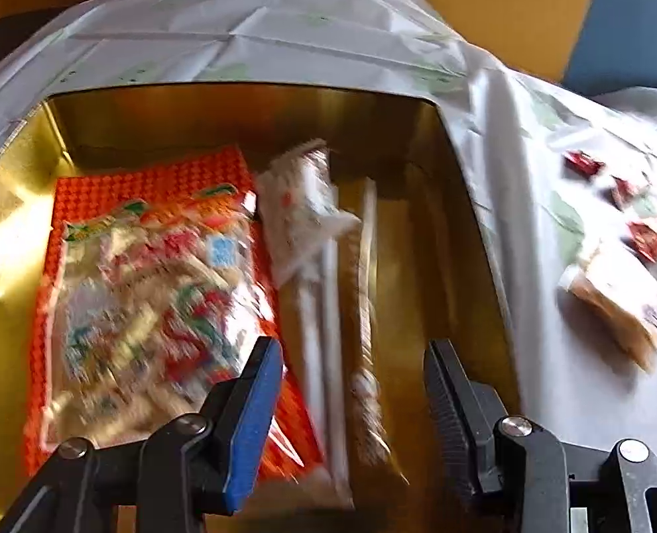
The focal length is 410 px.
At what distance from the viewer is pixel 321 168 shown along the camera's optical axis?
9.06 inches

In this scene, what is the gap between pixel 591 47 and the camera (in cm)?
70.0

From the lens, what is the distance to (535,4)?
680mm

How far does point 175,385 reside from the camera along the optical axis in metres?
0.154

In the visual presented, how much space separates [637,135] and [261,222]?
43.6cm

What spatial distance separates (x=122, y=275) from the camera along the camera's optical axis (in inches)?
7.66

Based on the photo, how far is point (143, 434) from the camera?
144 mm

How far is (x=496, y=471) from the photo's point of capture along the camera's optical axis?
6.9 cm

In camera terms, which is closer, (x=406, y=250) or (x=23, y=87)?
(x=406, y=250)

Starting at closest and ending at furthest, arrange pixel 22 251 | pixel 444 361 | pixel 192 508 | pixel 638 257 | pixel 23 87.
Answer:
pixel 192 508, pixel 444 361, pixel 22 251, pixel 638 257, pixel 23 87

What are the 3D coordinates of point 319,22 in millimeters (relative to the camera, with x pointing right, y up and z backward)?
(-13, 269, -392)

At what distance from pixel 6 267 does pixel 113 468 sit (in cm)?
20.4

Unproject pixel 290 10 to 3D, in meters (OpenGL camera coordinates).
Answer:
(-0.049, 0.295, -0.403)

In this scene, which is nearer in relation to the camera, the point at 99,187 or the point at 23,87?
the point at 99,187

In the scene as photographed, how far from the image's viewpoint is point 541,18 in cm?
69.8

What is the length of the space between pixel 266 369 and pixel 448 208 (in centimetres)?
14.6

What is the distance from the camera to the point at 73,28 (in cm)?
37.2

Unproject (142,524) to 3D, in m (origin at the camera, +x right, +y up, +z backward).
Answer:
(-0.030, -0.042, -0.051)

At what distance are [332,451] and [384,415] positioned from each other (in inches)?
1.48

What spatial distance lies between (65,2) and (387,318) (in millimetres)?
1080

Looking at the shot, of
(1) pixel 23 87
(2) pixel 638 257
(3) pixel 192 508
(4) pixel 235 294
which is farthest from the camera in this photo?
(1) pixel 23 87

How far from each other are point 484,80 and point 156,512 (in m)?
0.378

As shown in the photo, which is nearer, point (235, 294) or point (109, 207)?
point (235, 294)
